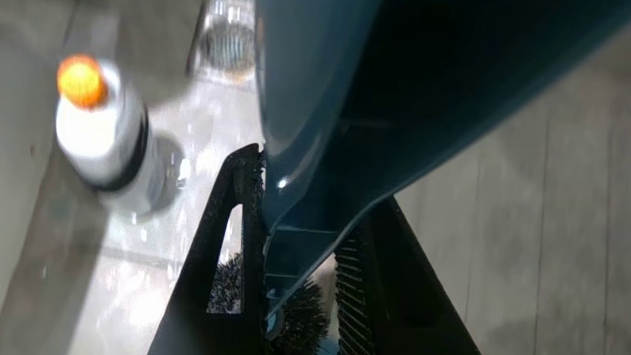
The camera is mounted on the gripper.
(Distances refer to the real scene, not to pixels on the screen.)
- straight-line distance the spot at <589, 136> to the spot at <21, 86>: 64.5 cm
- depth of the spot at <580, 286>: 60.9 cm
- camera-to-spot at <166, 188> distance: 58.6 cm
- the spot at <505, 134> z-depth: 63.5 cm
